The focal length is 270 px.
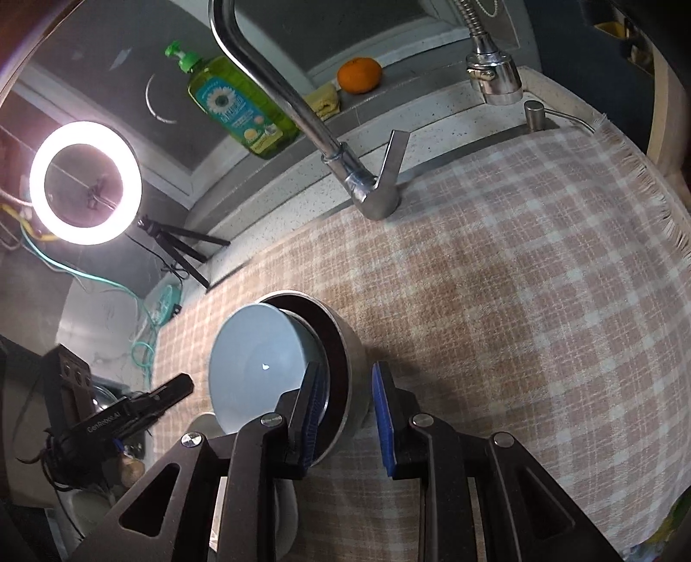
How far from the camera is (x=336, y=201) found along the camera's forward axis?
39.8 centimetres

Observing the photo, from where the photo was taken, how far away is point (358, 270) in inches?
10.92

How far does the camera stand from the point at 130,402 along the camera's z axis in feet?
0.485

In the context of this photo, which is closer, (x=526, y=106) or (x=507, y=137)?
(x=526, y=106)

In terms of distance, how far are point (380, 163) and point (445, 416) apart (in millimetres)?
363

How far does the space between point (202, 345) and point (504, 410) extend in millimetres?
430

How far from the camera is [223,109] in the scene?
29.8 centimetres

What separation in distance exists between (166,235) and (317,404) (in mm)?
523

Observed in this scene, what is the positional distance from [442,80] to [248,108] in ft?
0.992

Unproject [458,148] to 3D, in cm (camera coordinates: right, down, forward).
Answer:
(15.4, -21.0, 30.3)

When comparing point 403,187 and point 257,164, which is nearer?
point 403,187

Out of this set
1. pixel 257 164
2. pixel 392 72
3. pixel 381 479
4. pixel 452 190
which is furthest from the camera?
pixel 257 164

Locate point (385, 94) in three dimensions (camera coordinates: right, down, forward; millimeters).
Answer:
(59, -317, 319)

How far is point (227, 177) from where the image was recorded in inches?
19.90

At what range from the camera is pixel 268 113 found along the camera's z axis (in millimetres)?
328

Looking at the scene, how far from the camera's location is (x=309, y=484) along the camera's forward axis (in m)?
0.218

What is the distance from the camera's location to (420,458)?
0.067 m
